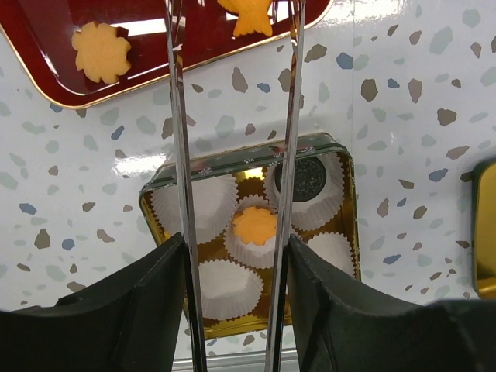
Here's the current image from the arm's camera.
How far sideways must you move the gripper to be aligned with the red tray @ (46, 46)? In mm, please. 153 mm left
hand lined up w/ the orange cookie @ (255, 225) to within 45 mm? No
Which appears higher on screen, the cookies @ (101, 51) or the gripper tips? The cookies @ (101, 51)
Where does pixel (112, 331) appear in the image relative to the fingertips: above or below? Below
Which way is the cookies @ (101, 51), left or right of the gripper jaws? Left
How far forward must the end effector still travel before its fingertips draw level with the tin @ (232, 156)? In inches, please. 4.3 in
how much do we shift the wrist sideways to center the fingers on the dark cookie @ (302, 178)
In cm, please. 5.3 cm right
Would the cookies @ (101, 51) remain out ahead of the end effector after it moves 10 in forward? No
